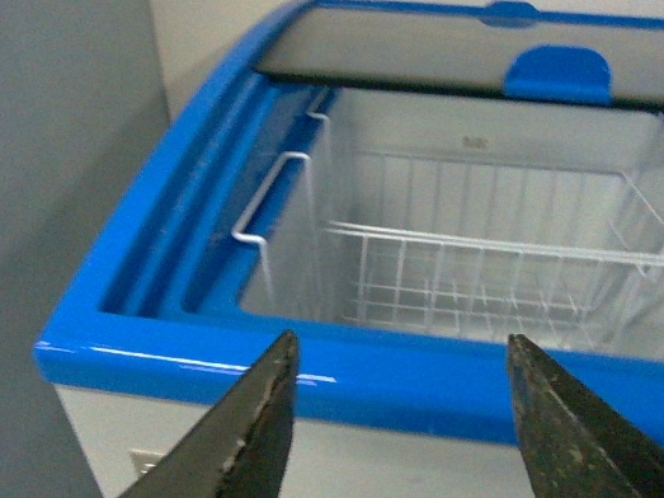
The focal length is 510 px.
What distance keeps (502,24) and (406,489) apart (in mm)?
526

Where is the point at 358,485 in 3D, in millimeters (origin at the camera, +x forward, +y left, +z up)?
(244, -13, -114)

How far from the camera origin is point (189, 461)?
0.218 feet

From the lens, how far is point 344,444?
22.8 centimetres

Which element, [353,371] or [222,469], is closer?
[222,469]

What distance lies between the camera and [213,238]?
0.308 meters

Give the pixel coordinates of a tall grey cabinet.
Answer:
[41, 186]

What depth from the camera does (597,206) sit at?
0.708m

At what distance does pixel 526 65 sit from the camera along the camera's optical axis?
0.376 m

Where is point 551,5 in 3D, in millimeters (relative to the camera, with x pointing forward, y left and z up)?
(660, -296, 328)

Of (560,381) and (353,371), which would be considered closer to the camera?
(560,381)

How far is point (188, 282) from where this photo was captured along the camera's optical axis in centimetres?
27.8

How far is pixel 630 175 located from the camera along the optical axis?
0.662 meters

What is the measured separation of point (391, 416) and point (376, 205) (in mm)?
570

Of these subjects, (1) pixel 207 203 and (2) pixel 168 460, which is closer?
(2) pixel 168 460

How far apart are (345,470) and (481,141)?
547 millimetres

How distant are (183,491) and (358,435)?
6.74 inches

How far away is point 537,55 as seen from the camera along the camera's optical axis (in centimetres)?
37.0
